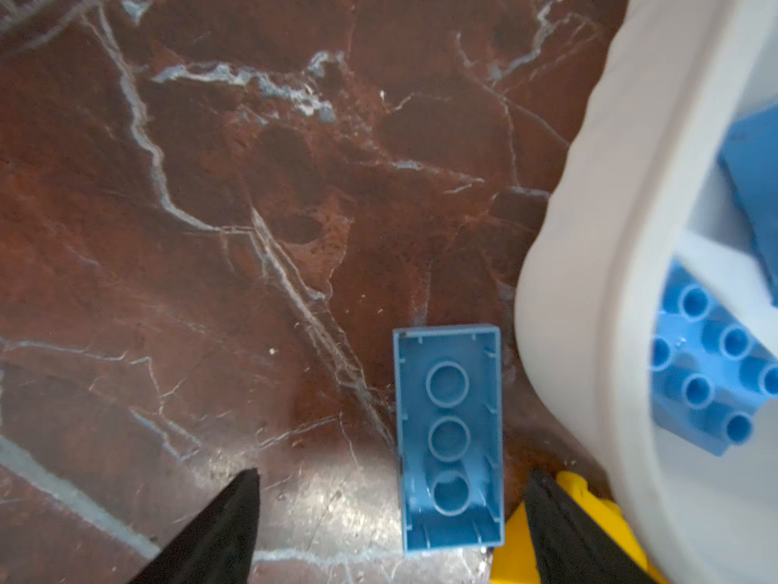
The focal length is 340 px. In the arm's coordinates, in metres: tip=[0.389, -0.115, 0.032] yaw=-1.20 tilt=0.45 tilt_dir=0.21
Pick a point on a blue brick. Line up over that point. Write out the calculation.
Blue brick: pixel (450, 441)
Spot straight below the gripper: (386, 455)
Error right in the image ≈ 0.018 m
Error up in the image ≈ 0.009 m
Image right, in the arm's axes = (cos(yaw), sin(yaw)) = (cos(-1.20), sin(-1.20)) = (0.362, -0.932)
Image up, in the arm's axes = (-sin(yaw), cos(yaw)) = (0.932, 0.362)
Move = error right × image right + error up × image up = 0.018 × (0.362, -0.932) + 0.009 × (0.932, 0.362) = (0.015, -0.014) m
Target = tip + move = (0.389, -0.115) + (0.015, -0.014) = (0.404, -0.129) m
Distance to move = √(0.015² + (-0.014)²) = 0.021 m
Lined up to begin with (within 0.02 m)? 0.021 ≥ 0.02, so no
